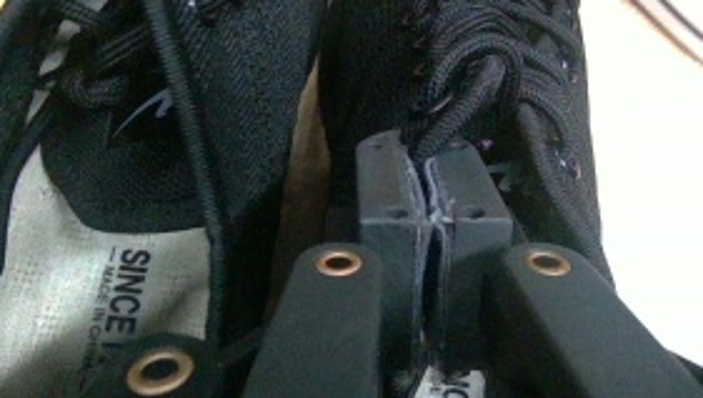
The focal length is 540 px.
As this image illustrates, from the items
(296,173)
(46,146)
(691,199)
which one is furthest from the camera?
(691,199)

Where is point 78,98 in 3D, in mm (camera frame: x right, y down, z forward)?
(-64, -24, 126)

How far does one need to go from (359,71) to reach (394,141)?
64mm

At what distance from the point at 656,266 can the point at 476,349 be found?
0.524ft

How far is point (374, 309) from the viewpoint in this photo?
66mm

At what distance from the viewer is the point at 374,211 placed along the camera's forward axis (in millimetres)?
83

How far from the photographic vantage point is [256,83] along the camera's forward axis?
12.7 cm

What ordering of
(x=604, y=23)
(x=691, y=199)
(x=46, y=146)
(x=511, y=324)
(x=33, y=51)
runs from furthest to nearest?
(x=604, y=23)
(x=691, y=199)
(x=46, y=146)
(x=33, y=51)
(x=511, y=324)

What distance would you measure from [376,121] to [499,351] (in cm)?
8.1

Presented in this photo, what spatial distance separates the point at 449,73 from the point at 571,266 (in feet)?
0.182

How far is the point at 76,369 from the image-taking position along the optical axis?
14.5cm

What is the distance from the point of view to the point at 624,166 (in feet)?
0.737

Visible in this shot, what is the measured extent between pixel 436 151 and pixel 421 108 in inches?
0.59

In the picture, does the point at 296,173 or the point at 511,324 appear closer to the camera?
the point at 511,324

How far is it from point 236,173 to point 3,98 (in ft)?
0.157

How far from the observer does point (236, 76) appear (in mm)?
118

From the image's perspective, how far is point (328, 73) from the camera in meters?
0.185

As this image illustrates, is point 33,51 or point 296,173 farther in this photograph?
point 296,173

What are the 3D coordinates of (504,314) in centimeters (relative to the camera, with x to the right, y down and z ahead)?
(2.1, 1.6, 7.5)

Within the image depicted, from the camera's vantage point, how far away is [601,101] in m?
0.233

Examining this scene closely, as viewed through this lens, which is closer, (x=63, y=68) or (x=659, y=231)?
(x=63, y=68)

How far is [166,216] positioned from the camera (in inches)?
5.69

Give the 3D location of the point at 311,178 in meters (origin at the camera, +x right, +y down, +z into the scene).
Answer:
(-0.015, -0.008, 0.202)
